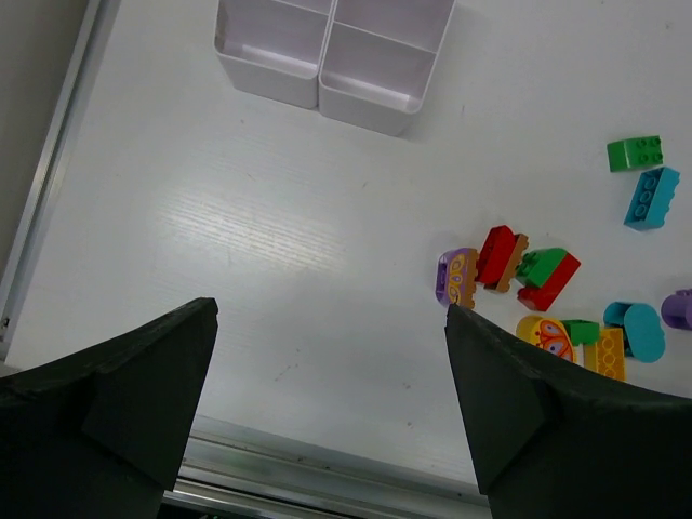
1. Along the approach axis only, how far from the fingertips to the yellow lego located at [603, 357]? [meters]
0.124 metres.
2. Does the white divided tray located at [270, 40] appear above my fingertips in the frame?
Yes.
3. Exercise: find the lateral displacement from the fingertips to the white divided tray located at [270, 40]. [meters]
Left by 0.070 metres.
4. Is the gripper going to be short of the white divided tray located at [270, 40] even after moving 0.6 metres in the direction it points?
No.
